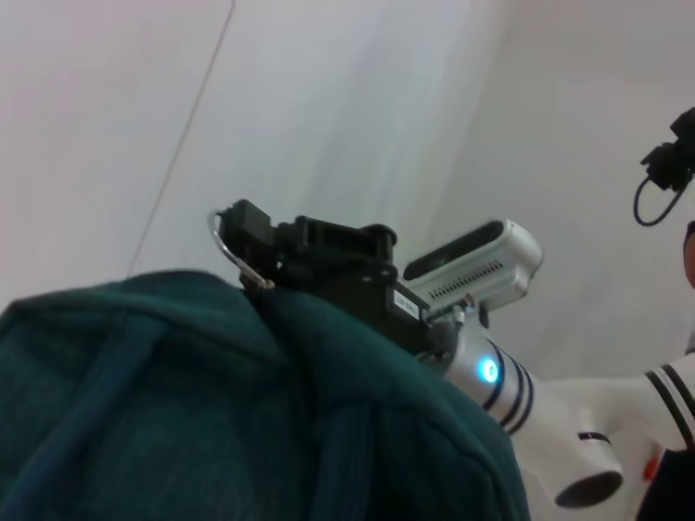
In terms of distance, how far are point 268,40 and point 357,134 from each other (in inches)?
12.50

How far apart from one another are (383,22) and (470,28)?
1.383ft

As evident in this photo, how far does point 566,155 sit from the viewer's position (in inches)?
57.85

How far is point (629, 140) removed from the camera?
1.418 metres

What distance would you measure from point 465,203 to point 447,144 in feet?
0.502

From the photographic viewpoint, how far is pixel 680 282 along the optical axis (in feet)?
4.536

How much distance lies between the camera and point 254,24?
68.7cm

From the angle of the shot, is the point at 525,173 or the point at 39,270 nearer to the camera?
the point at 39,270

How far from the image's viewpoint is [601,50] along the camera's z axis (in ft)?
4.754

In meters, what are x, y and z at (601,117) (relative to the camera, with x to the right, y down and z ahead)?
(0.562, -0.316, 1.443)

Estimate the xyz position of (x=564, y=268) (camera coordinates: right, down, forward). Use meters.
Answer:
(0.490, 0.011, 1.461)

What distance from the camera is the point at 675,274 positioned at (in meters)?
1.386

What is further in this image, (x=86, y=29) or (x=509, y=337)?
(x=509, y=337)

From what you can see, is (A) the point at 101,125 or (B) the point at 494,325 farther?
(B) the point at 494,325

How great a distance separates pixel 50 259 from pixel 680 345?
4.124 feet

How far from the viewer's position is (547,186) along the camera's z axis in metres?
1.481

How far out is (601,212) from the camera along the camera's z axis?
144.1 cm

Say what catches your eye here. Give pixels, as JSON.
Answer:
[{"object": "metal ring", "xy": [224, 248]}, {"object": "bag", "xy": [217, 413]}]
